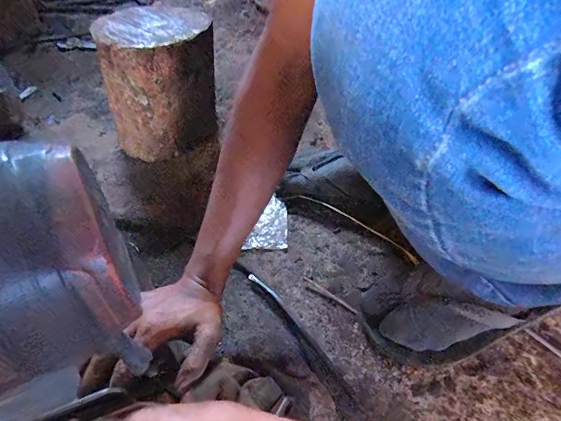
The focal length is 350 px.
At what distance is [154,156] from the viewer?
640 millimetres

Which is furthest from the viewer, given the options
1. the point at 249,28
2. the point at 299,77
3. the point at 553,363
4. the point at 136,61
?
the point at 249,28

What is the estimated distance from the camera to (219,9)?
1233 mm

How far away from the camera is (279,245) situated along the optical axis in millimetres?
525

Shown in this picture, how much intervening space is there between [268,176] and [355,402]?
0.263m

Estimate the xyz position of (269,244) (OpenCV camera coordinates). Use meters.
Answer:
(-0.018, 0.052, 0.525)

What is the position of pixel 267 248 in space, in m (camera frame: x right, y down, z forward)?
(-0.019, 0.057, 0.521)

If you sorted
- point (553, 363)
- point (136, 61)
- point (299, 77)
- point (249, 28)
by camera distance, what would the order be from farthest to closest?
point (249, 28) → point (136, 61) → point (553, 363) → point (299, 77)

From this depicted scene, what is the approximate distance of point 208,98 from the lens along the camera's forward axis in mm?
682

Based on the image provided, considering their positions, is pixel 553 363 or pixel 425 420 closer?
pixel 425 420

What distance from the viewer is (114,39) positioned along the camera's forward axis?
0.540 meters

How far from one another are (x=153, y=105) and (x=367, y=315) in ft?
1.513

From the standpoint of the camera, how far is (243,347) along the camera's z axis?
414mm

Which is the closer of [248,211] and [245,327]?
[248,211]

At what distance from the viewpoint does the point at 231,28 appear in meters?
1.135

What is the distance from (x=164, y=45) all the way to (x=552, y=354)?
2.112 feet

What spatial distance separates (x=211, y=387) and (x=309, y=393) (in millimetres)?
101

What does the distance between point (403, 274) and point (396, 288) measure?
0.023 m

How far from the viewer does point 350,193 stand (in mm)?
568

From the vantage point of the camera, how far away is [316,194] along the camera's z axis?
1.887 ft

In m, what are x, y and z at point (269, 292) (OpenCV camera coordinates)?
(-0.015, 0.111, 0.469)

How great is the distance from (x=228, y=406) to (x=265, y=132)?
0.846ft

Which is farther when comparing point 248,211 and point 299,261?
point 299,261
